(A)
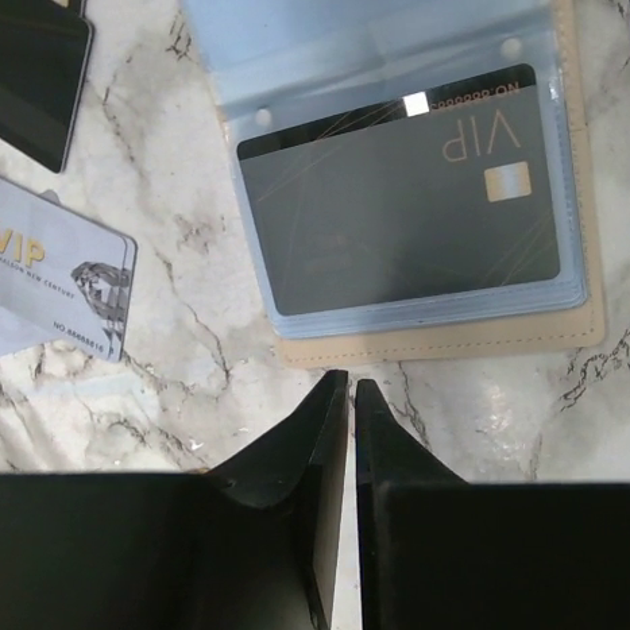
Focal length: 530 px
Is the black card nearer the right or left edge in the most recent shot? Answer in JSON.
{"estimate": "right"}
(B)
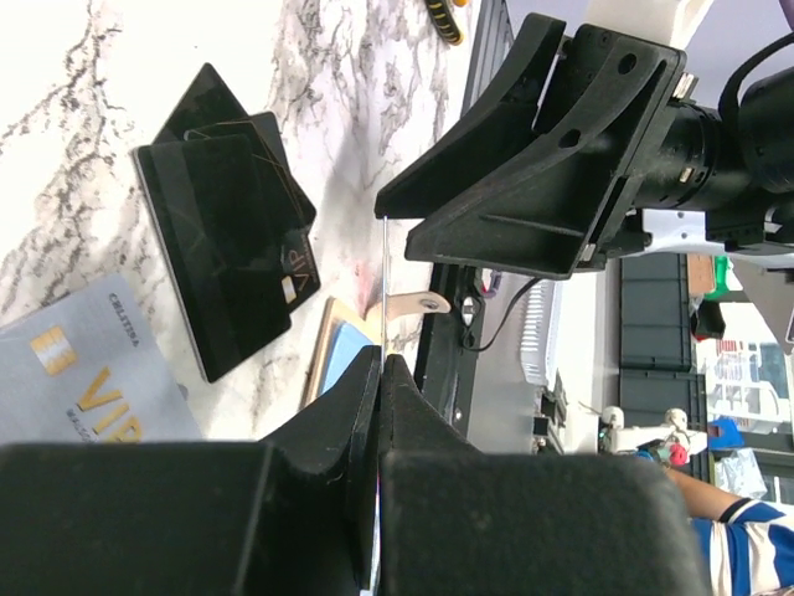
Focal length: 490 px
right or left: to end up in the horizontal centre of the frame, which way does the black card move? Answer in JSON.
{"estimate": "right"}
